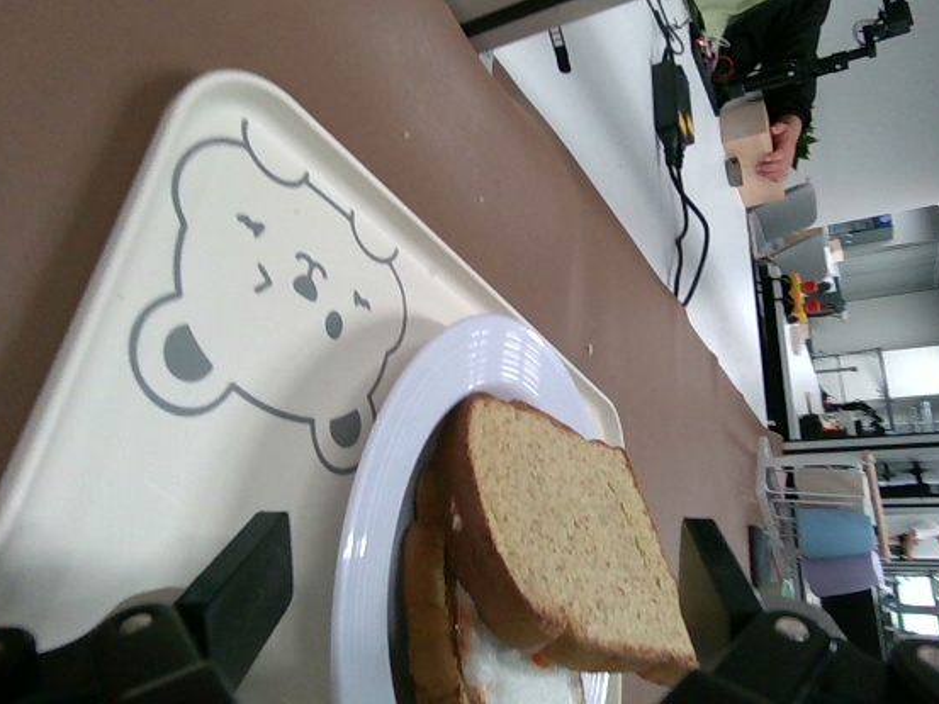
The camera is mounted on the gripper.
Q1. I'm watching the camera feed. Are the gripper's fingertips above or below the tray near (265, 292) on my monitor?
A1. below

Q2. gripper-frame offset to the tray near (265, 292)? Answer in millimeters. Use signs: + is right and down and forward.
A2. -79, -61, 63

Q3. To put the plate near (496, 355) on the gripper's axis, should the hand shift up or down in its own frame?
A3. up

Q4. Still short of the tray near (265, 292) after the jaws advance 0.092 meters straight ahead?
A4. no

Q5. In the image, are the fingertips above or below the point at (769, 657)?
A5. above

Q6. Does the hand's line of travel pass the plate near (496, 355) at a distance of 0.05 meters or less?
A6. yes

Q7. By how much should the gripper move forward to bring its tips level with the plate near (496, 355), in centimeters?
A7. 13.4

